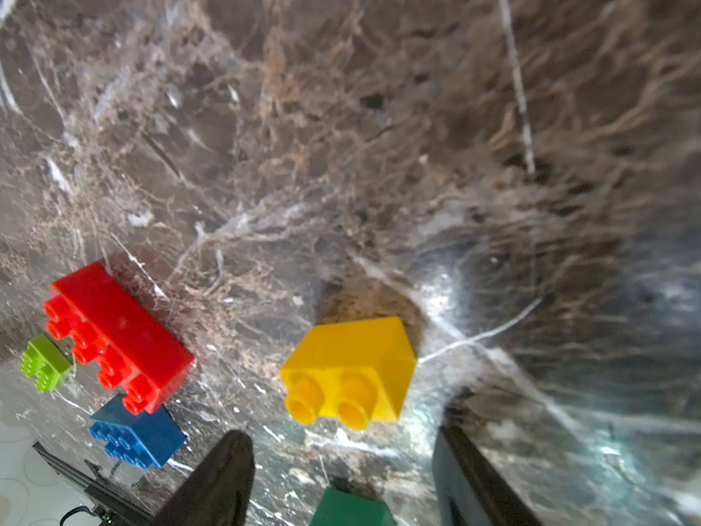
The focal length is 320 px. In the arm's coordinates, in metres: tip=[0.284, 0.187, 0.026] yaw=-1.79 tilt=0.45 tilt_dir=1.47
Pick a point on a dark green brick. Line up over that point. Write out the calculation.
Dark green brick: pixel (349, 520)
Spot straight below the gripper: (368, 398)
Gap right in the image ≈ -0.002 m
Gap up in the image ≈ -0.063 m
Image right, in the arm's axes = (cos(yaw), sin(yaw)) = (cos(-1.79), sin(-1.79)) = (-0.217, -0.976)
Image up, in the arm's axes = (-sin(yaw), cos(yaw)) = (0.976, -0.217)
Move = gap right × image right + gap up × image up = -0.002 × (-0.217, -0.976) + (-0.063) × (0.976, -0.217) = (-0.061, 0.016) m
Goal = tip + move = (0.284, 0.187) + (-0.061, 0.016) = (0.223, 0.203) m
Distance to move = √((-0.061)² + 0.016²) = 0.063 m
Already lined up (within 0.02 m)? 0.063 ≥ 0.02, so no
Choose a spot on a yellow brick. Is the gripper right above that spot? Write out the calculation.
Yellow brick: pixel (349, 370)
Spot straight below the gripper: (368, 398)
Gap right in the image ≈ 0.001 m
Gap up in the image ≈ 0.029 m
Image right, in the arm's axes = (cos(yaw), sin(yaw)) = (cos(-1.79), sin(-1.79)) = (-0.217, -0.976)
Image up, in the arm's axes = (-sin(yaw), cos(yaw)) = (0.976, -0.217)
Move = gap right × image right + gap up × image up = 0.001 × (-0.217, -0.976) + 0.029 × (0.976, -0.217) = (0.028, -0.007) m
Goal = tip + move = (0.284, 0.187) + (0.028, -0.007) = (0.312, 0.180) m
Distance to move = √(0.028² + (-0.007)²) = 0.029 m
Lined up (within 0.02 m)? 0.029 ≥ 0.02, so no
